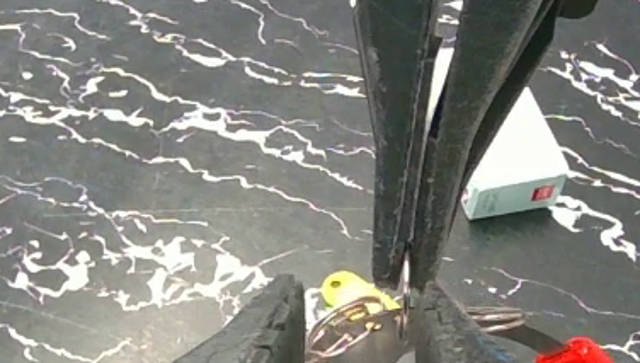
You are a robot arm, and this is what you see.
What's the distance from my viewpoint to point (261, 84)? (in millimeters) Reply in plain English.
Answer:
The depth of point (261, 84) is 501 mm.
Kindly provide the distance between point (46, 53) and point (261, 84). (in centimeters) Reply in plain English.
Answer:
The distance separating point (46, 53) and point (261, 84) is roughly 15.5 cm.
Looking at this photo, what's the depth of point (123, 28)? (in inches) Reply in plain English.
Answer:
In camera coordinates, point (123, 28) has a depth of 21.4 in.
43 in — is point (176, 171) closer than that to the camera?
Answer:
yes
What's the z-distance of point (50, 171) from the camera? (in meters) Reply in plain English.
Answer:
Point (50, 171) has a depth from the camera of 0.459 m.
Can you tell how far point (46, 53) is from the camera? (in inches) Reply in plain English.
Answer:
Relative to the camera, point (46, 53) sits at a depth of 20.8 in.
